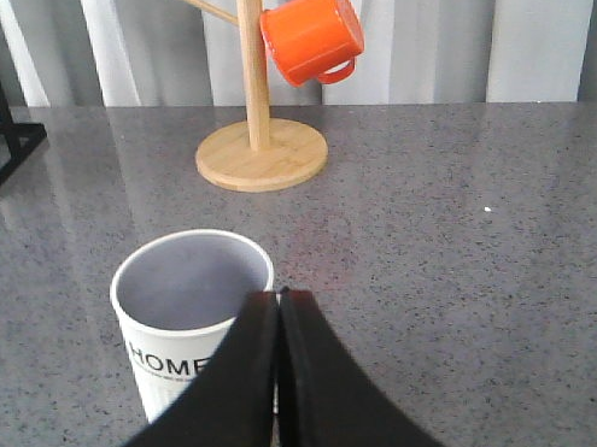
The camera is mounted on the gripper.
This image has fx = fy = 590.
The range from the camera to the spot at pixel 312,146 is 58.7 cm.
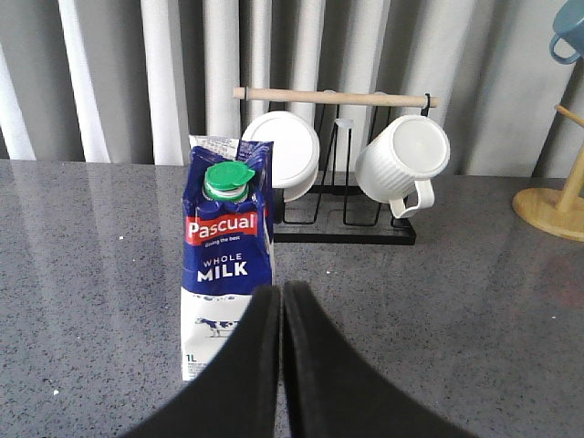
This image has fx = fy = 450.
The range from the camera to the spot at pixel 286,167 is 47.1 cm.
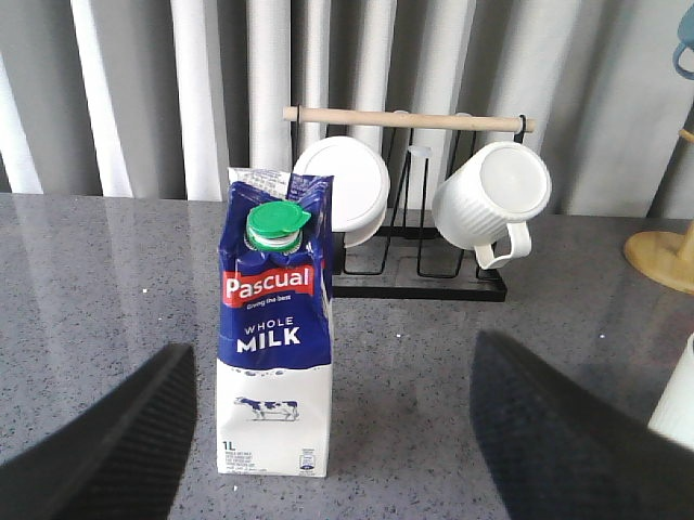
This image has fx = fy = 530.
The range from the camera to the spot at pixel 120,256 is 58.0 cm.
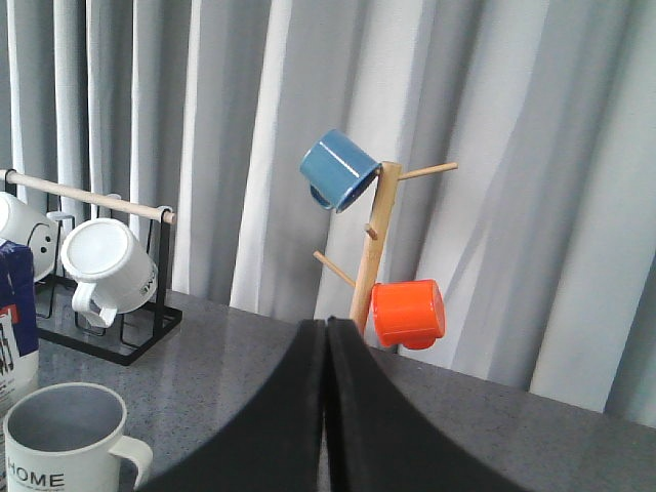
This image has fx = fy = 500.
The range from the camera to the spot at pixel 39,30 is 75.2 cm.
